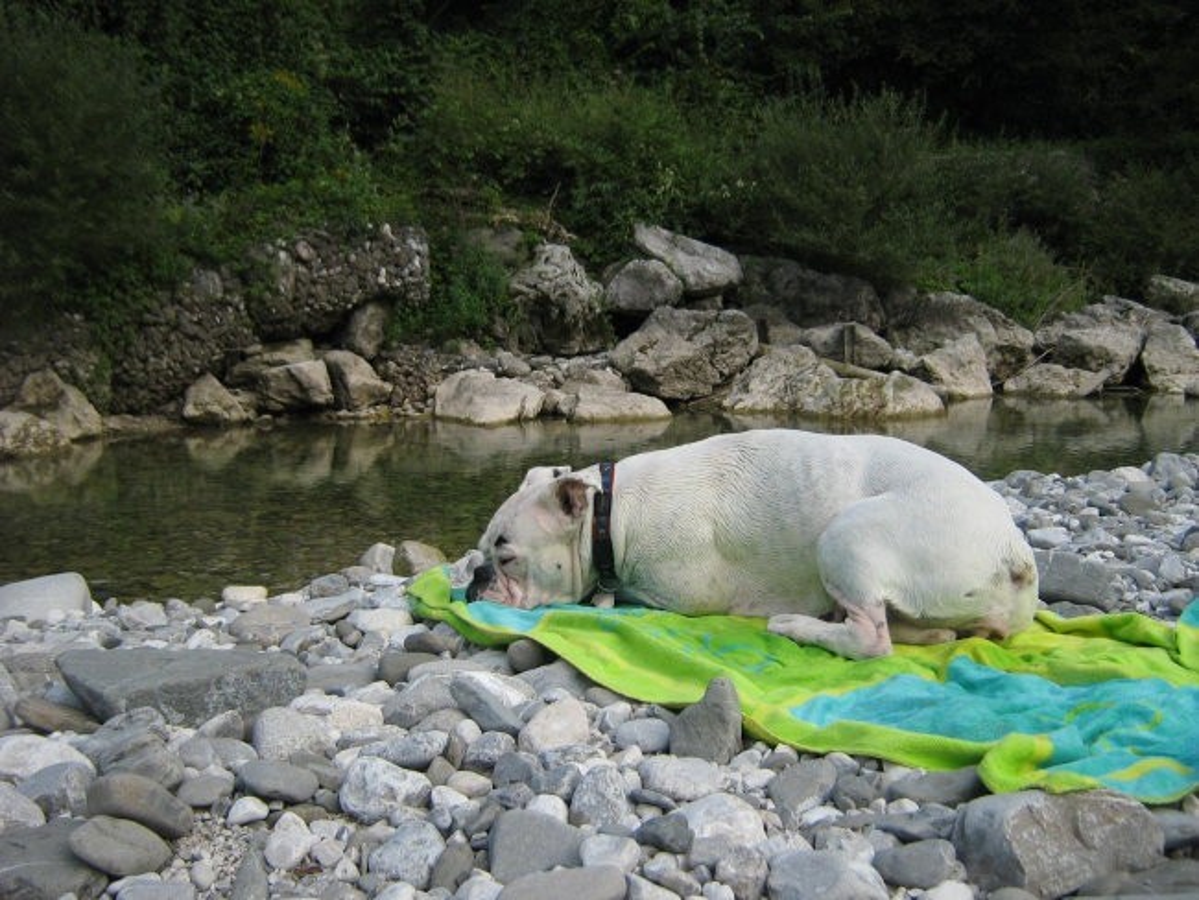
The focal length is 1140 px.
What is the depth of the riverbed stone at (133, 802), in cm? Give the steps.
Edge pixels: (89, 787), (194, 819)
Physical span ≈ 29.9 cm
Span in the image = √((194 − 89)² + (819 − 787)²) = 110 px
Distance from the camera = focal length × physical span / span in the image = 1140 × 29.9 / 110 = 309.9 cm
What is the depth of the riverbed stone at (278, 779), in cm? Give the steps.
Edge pixels: (236, 772), (318, 788)
Physical span ≈ 24.6 cm
Span in the image = √((318 − 236)² + (788 − 772)²) = 84 px
Distance from the camera = focal length × physical span / span in the image = 1140 × 24.6 / 84 = 333.9 cm
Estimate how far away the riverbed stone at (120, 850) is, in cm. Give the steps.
Edge pixels: (76, 828), (163, 868)
Physical span ≈ 24.9 cm
Span in the image = √((163 − 76)² + (868 − 828)²) = 96 px
Distance from the camera = focal length × physical span / span in the image = 1140 × 24.9 / 96 = 295.7 cm
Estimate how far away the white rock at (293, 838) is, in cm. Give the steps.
Edge pixels: (303, 819), (272, 868)
Physical span ≈ 15.6 cm
Span in the image = √((303 − 272)² + (868 − 819)²) = 58 px
Distance from the camera = focal length × physical span / span in the image = 1140 × 15.6 / 58 = 306.6 cm
